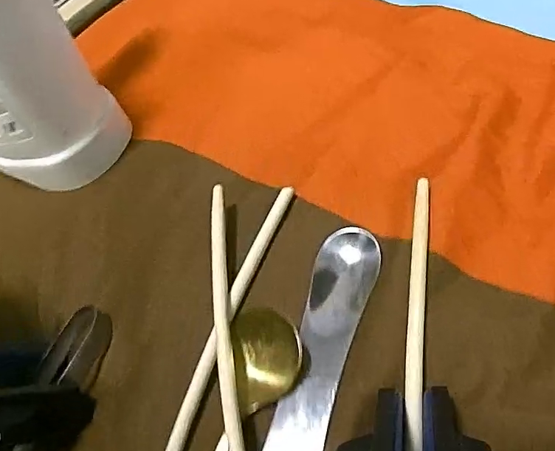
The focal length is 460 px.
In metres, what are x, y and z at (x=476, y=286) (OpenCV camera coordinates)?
(0.062, 0.018, 0.131)

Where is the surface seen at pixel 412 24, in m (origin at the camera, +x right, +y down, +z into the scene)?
(0.068, -0.114, 0.227)

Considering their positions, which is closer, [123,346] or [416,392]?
[416,392]

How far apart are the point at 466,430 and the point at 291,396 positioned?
0.167ft

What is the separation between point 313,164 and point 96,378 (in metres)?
0.12

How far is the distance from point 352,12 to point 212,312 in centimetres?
19.4

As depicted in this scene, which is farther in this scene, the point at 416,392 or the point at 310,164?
the point at 310,164

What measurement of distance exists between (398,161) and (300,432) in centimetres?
10.7

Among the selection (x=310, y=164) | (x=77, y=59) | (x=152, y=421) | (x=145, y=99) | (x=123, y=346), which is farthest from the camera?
(x=145, y=99)

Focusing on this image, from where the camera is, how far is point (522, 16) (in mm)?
211

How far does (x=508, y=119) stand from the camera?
0.560ft

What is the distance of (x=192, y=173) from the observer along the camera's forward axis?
0.658 feet

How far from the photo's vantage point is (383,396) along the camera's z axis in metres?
0.11

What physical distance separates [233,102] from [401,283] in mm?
133

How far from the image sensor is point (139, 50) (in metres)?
0.29

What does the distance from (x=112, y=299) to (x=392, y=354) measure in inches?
4.33

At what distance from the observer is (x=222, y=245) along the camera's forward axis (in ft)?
0.53

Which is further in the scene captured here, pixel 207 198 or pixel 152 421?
pixel 207 198

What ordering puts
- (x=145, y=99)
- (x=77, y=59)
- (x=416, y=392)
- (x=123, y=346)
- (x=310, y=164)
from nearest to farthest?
(x=416, y=392), (x=123, y=346), (x=310, y=164), (x=77, y=59), (x=145, y=99)

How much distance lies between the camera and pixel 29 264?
20.5cm

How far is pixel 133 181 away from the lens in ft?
0.70

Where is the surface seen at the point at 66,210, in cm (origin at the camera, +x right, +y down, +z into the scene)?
(-11.3, -1.1, 22.2)

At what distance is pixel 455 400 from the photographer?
11.2cm
